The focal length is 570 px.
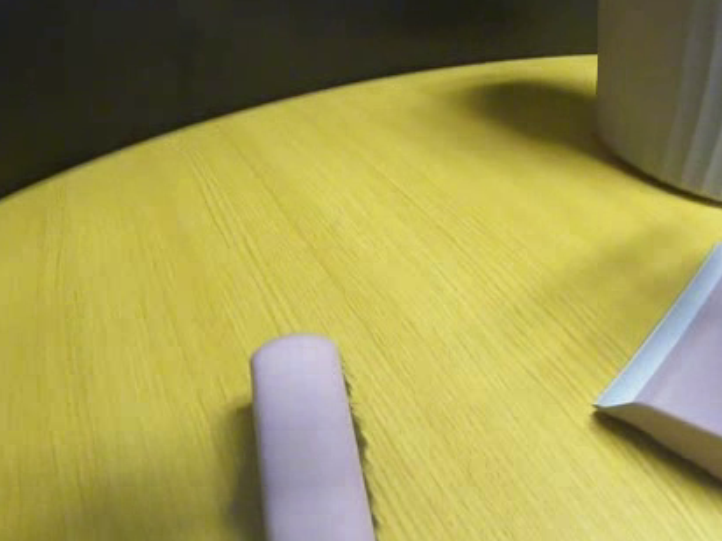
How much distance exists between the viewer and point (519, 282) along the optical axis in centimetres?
27.5

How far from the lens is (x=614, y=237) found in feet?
1.001

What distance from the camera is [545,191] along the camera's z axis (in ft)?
1.119

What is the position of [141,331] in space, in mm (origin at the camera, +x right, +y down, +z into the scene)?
(-109, 31, 262)

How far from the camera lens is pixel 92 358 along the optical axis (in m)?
0.252

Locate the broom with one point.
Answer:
(318,512)

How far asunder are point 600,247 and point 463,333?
0.367 ft

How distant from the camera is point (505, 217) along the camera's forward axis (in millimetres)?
317

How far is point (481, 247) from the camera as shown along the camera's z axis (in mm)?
297

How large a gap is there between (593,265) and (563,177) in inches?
3.81

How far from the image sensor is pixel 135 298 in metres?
0.281

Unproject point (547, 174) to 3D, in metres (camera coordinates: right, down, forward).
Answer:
(0.123, -0.078, 0.358)

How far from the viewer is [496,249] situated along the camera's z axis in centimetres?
29.5
